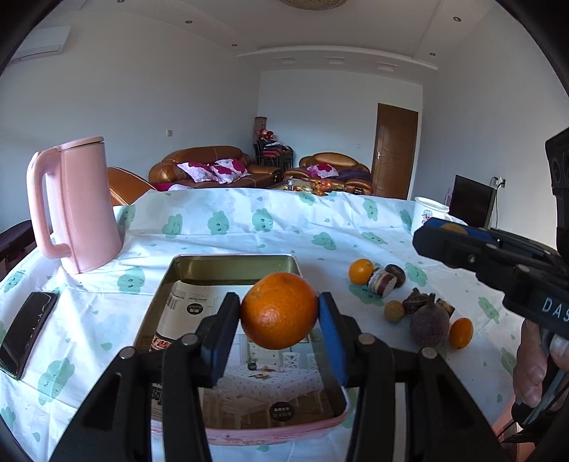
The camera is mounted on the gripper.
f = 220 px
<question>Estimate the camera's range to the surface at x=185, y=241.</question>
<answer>37.3 centimetres</answer>
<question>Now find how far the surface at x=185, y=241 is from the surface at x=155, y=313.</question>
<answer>21.6 centimetres</answer>
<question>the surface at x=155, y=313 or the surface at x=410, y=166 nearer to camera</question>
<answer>the surface at x=155, y=313</answer>
